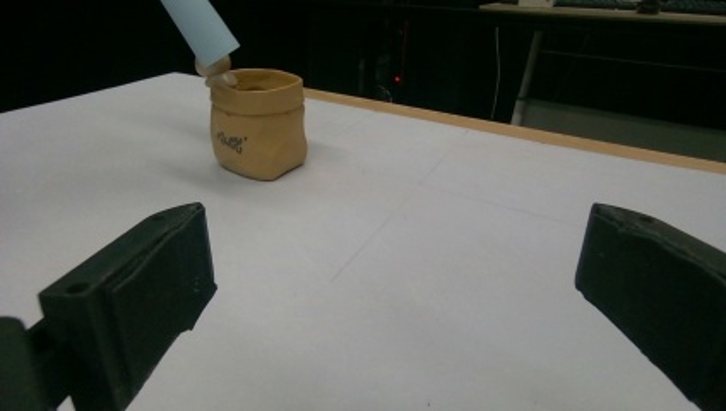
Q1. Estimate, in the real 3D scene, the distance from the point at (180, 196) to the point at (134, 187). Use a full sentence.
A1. The estimated distance from the point at (134, 187) to the point at (180, 196) is 4 centimetres.

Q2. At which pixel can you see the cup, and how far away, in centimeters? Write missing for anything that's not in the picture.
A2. (259, 129), 29 centimetres

